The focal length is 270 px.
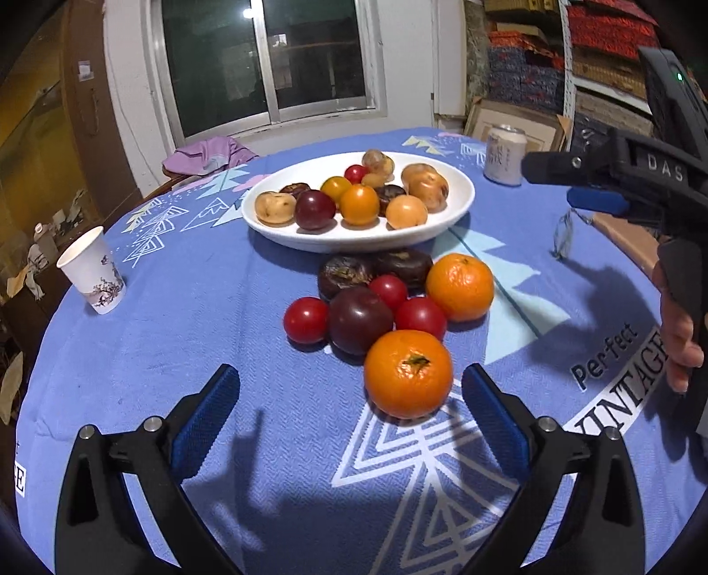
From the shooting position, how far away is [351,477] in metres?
0.11

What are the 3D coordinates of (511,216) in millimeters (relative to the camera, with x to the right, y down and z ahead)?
(191, -89, 273)

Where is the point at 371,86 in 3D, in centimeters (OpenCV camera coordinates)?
(11.8, -112.5, 118.3)

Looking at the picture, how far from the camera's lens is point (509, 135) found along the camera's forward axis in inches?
11.40

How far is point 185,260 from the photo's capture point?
0.27 metres

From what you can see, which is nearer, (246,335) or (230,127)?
(246,335)

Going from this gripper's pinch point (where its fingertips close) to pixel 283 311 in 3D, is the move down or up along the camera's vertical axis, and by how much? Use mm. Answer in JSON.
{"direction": "up", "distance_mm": 20}

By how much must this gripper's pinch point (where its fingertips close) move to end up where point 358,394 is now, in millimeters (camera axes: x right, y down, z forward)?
(5, 23, 15)

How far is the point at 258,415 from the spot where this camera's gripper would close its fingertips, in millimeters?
64

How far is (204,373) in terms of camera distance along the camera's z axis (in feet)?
0.53

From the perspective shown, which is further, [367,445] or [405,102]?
[405,102]

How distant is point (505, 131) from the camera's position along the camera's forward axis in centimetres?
29.1

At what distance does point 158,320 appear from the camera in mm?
202

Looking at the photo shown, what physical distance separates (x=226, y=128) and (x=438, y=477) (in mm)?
1577

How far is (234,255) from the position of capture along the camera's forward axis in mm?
260

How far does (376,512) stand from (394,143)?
60.2 cm

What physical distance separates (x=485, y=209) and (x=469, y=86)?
1499mm

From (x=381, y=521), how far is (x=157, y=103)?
160.5cm

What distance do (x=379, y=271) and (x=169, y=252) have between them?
0.27 metres

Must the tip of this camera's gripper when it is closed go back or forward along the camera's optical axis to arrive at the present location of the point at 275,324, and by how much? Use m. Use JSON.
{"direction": "forward", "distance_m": 0.058}

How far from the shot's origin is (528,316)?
0.17 meters

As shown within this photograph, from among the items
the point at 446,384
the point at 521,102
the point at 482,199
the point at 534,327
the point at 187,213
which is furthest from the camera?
the point at 521,102

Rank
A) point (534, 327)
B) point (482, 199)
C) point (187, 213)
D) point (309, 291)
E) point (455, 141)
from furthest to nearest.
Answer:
point (455, 141), point (187, 213), point (482, 199), point (309, 291), point (534, 327)

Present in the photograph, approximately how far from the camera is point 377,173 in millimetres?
327

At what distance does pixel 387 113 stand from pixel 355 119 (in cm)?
18.3

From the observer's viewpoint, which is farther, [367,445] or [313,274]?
[313,274]

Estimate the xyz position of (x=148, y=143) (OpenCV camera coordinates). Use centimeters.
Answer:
(-100.2, -73.7, 92.7)
